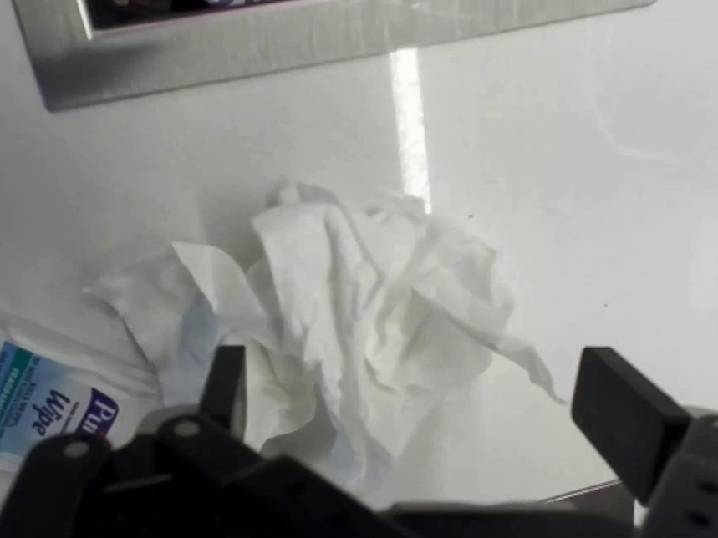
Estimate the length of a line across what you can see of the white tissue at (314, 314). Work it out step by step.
True size ≈ 9.0 cm
Edge pixels: (263, 211), (389, 465)
Apparent size = √((389 − 263)² + (465 − 211)²) = 284 px
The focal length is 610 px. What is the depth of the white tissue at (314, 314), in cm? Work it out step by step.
Depth = focal length × true size / apparent size = 610 × 9.0 / 284 = 19.3 cm
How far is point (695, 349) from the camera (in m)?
0.244
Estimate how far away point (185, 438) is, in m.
0.112
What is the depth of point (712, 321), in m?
0.240
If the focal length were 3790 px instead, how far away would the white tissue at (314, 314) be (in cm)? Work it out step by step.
Depth = focal length × true size / apparent size = 3790 × 9.0 / 284 = 120.1 cm
